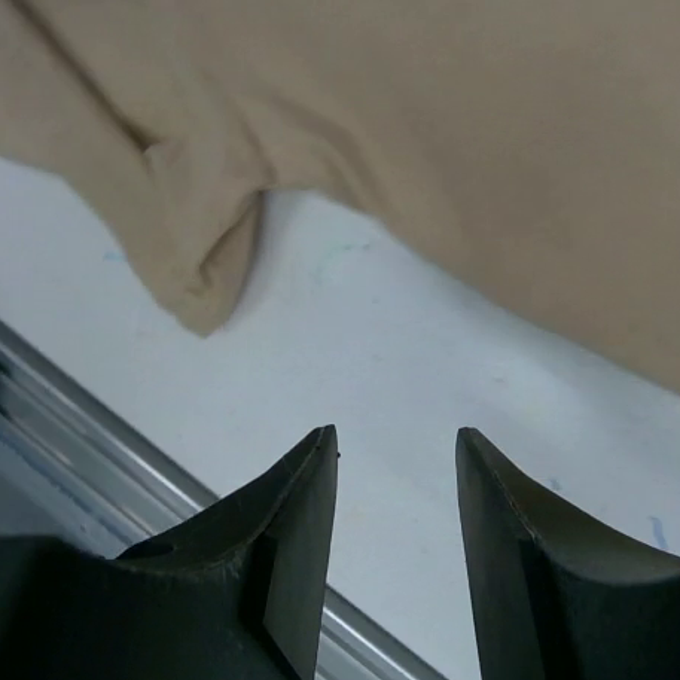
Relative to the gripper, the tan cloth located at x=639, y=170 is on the right.
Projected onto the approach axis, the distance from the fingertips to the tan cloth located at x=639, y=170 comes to 7.7 cm.
